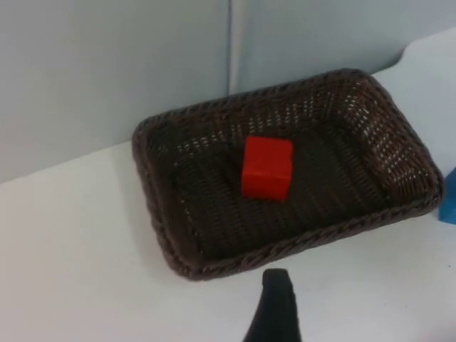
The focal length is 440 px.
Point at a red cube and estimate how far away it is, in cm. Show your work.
Position in the image: (267, 169)
Opposite edges: (264, 198), (270, 137)
Span in the image = sqrt((270 - 264)^2 + (198 - 137)^2) = 61 px
Physical span: about 6.7 cm
Distance from the camera = focal length * physical span / span in the image = 440 * 6.7 / 61 = 48.3 cm
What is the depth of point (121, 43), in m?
0.414
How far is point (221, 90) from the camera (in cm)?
53.8
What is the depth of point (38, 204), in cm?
49.5
